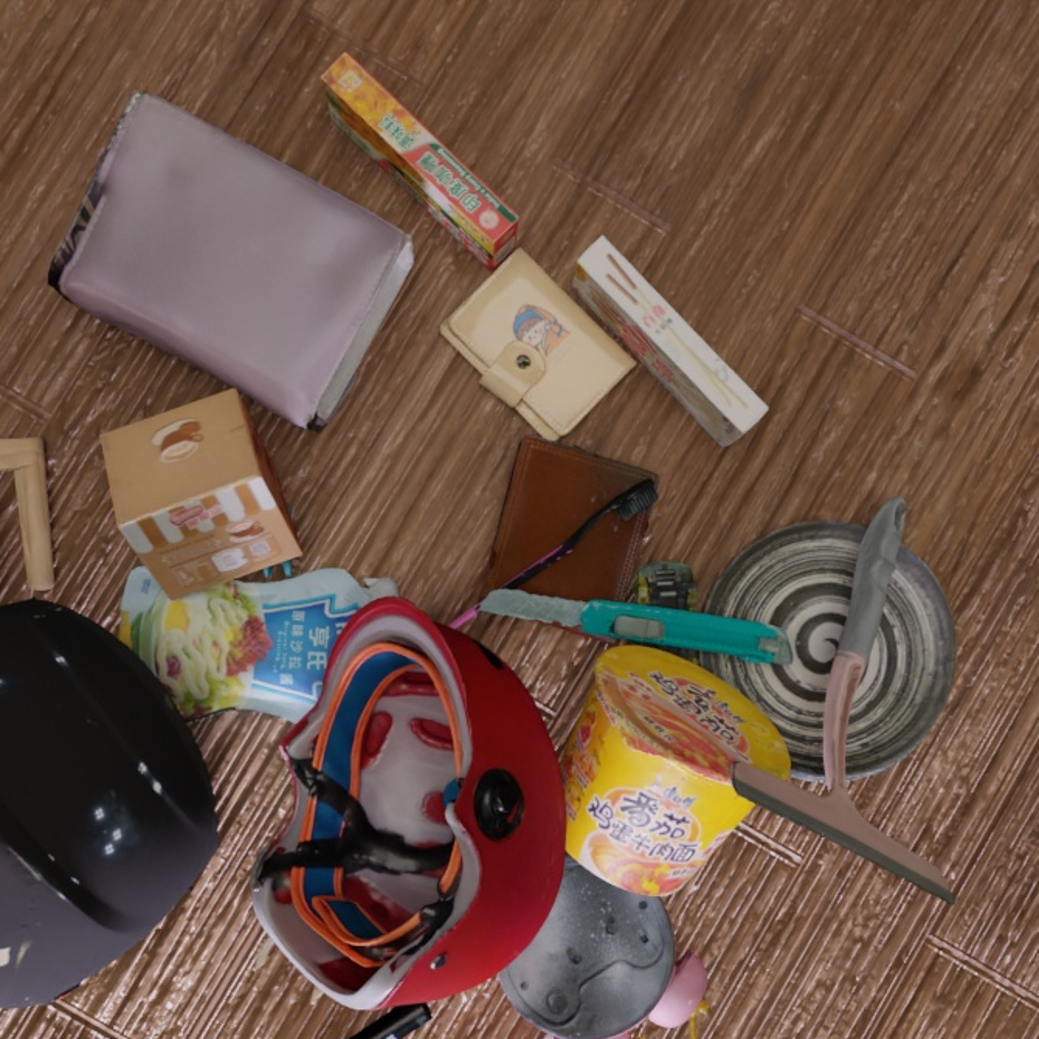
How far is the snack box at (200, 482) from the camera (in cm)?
91.4
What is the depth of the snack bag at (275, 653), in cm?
95.3
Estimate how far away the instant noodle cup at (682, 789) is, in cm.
90.9
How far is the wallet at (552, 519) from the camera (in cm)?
96.9
